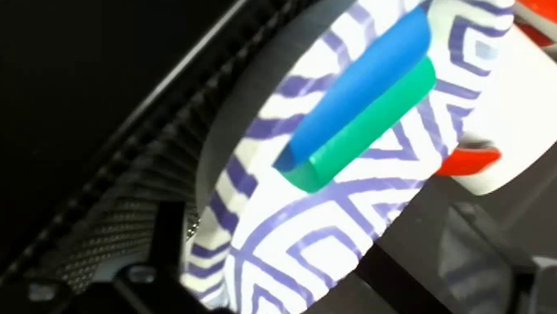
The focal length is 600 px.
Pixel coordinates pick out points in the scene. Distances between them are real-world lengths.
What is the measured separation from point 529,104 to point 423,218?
0.183 m

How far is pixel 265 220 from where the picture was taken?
0.776 ft

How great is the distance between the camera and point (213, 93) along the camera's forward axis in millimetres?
155

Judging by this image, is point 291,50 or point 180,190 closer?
point 291,50

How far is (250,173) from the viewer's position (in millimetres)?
141

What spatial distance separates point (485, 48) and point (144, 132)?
140 mm

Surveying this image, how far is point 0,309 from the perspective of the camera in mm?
101

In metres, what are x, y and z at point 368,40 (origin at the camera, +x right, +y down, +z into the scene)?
(0.021, -0.028, 0.147)

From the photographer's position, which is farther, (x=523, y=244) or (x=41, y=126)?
(x=523, y=244)

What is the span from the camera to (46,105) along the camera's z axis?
126mm

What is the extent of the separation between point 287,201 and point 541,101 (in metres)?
0.130

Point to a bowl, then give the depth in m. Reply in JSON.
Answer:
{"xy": [330, 257], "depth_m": 0.254}

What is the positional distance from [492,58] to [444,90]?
0.021 metres

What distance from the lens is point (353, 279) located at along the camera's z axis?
1.484 feet

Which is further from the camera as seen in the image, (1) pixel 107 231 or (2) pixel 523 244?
(2) pixel 523 244

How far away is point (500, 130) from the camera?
11.25 inches

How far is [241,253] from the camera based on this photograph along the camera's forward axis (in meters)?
0.225

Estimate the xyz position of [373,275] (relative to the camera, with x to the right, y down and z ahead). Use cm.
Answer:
(6.8, 8.7, 45.0)
